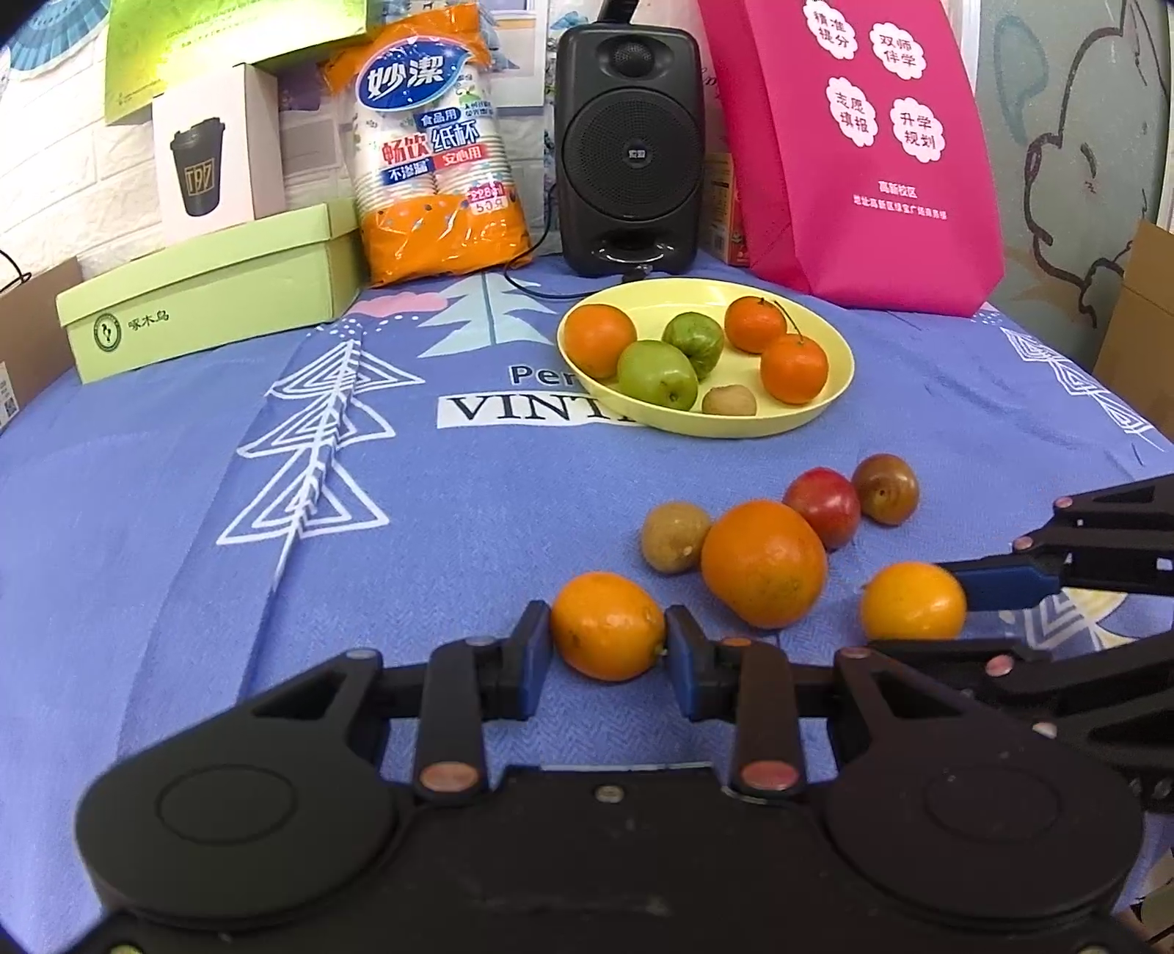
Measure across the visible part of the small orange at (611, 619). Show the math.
Real size ~ 2.8 cm
Opposite edges: (581, 674), (632, 582)
Size in pixels = sqrt((632 - 581)**2 + (674 - 582)**2) = 105 px
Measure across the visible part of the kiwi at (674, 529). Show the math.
Real size ~ 2.6 cm
Opposite edges: (661, 573), (684, 501)
Size in pixels = sqrt((684 - 661)**2 + (573 - 501)**2) = 76 px
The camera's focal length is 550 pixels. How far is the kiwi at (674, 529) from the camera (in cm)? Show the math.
Distance from the camera = focal length * real size / size in pixels = 550 * 2.6 / 76 = 18.8 cm
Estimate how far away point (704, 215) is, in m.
0.531
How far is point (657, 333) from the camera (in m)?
0.373
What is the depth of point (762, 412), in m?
0.295
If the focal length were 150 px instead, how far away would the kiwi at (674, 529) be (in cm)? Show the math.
Distance from the camera = focal length * real size / size in pixels = 150 * 2.6 / 76 = 5.1 cm
